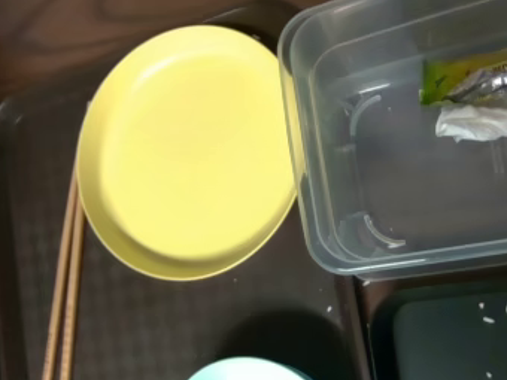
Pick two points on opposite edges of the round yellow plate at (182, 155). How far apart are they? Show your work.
Actual size: about 18.3 cm
Edges: (166, 32), (199, 278)
Size in the image = sqrt((199 - 166)^2 + (278 - 32)^2) = 248 px
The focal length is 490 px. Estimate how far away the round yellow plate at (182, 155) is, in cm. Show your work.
Distance = focal length * actual size / size in the image = 490 * 18.3 / 248 = 36.2 cm
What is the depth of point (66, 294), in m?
0.398
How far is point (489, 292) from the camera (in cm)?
29.4
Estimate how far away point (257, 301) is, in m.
0.343
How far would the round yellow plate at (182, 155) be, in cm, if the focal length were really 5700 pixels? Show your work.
Distance = focal length * actual size / size in the image = 5700 * 18.3 / 248 = 420.6 cm
